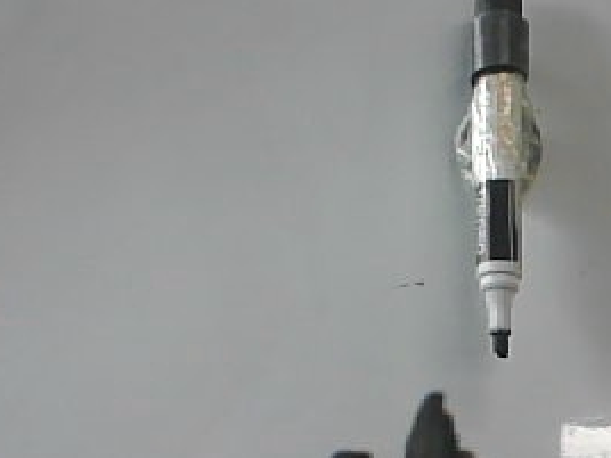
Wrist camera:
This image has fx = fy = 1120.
The distance between the lens and point 131,146 is 41.3 cm.
Point 571,35 lies at roughly 40.0 cm from the camera.
Given point 436,374 and point 14,28, the farther one from the lens is point 14,28.
From the lens, point 331,279 is about 38.9 cm away.
The estimated depth of point 343,12 from the camera is 41.6 cm.
Point 194,28 sits 42.3 cm from the camera.
